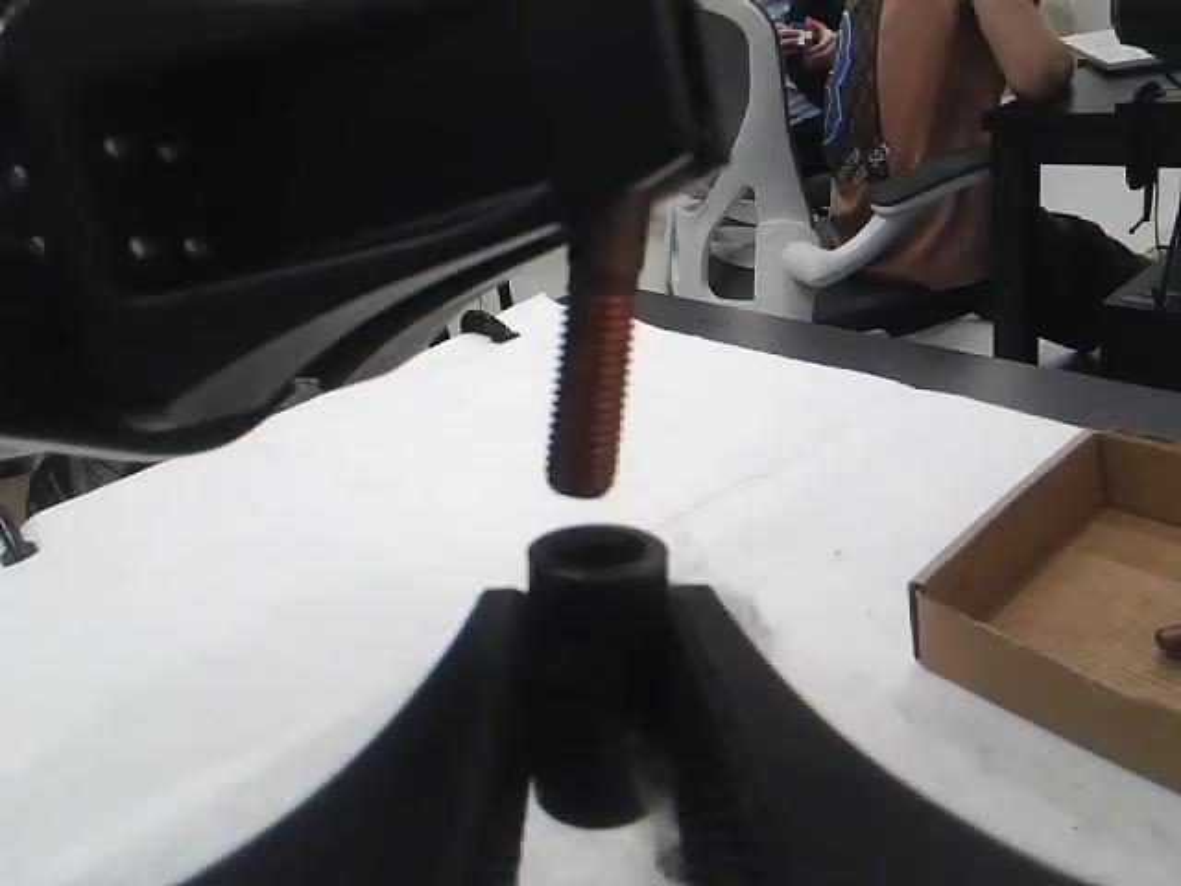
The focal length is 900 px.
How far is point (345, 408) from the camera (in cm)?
74.9
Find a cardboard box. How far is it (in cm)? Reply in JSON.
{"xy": [1039, 610], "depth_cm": 39.4}
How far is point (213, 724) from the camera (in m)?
0.427
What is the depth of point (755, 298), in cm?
161.8
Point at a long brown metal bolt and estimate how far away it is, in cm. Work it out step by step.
Position in the image: (609, 244)
Edges: (575, 495), (613, 202)
Span in the image = sqrt((613 - 575)^2 + (495 - 202)^2) = 295 px
Real span ≈ 3.5 cm
Depth = focal length * real span / span in the image = 900 * 3.5 / 295 = 10.7 cm
